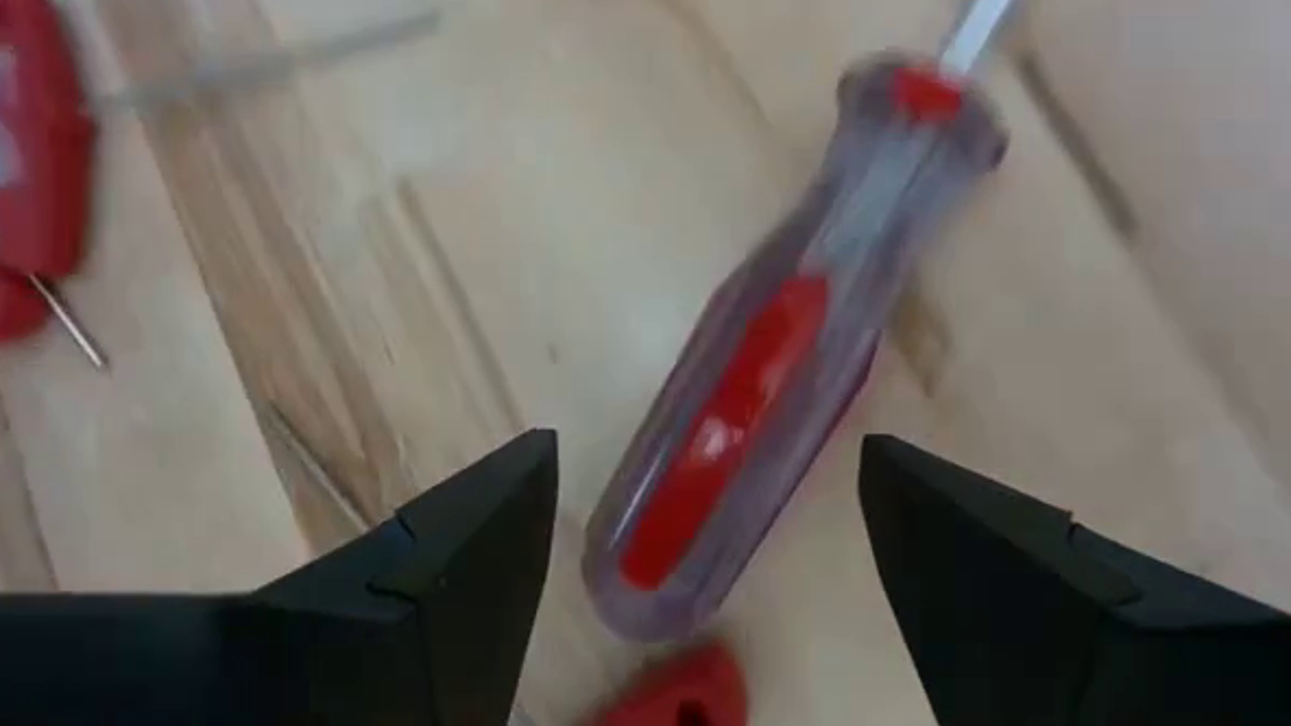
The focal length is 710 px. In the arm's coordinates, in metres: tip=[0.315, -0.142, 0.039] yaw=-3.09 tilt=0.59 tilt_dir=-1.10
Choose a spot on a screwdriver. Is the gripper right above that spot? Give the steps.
Screwdriver: at (783, 360)
Spot straight below the gripper: (719, 467)
Offset right in the image ≈ 0.011 m
Offset up in the image ≈ 0.017 m
Image right, in the arm's axes = (cos(yaw), sin(yaw)) = (cos(-3.09), sin(-3.09)) = (-0.999, -0.052)
Image up, in the arm's axes = (-sin(yaw), cos(yaw)) = (0.052, -0.999)
Move = offset right × image right + offset up × image up = 0.011 × (-0.999, -0.052) + 0.017 × (0.052, -0.999) = (-0.010, -0.018) m
Target = tip + move = (0.315, -0.142) + (-0.010, -0.018) = (0.305, -0.160) m
Distance to move = √((-0.010)² + (-0.018)²) = 0.021 m
Lined up (within 0.02 m)? 0.021 ≥ 0.02, so no
